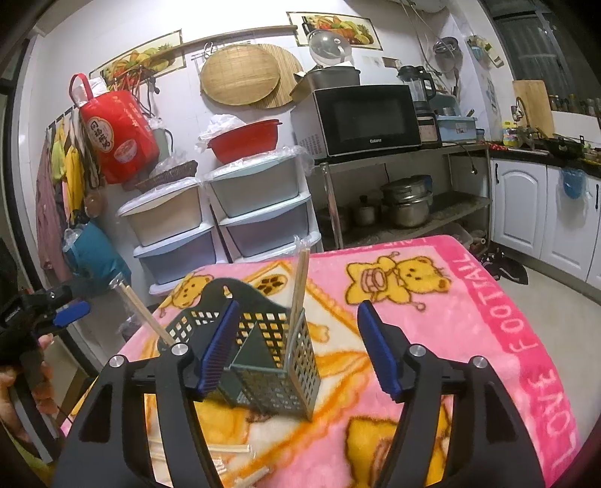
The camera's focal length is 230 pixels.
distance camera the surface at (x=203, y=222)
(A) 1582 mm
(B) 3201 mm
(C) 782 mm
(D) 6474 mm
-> C
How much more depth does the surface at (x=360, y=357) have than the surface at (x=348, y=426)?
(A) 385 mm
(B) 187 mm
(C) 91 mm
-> C
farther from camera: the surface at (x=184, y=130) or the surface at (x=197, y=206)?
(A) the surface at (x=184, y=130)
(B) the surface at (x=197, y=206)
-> A
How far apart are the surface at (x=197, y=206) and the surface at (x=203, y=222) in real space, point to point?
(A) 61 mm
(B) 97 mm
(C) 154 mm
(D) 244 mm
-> A
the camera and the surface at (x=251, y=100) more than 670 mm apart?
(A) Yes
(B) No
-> A
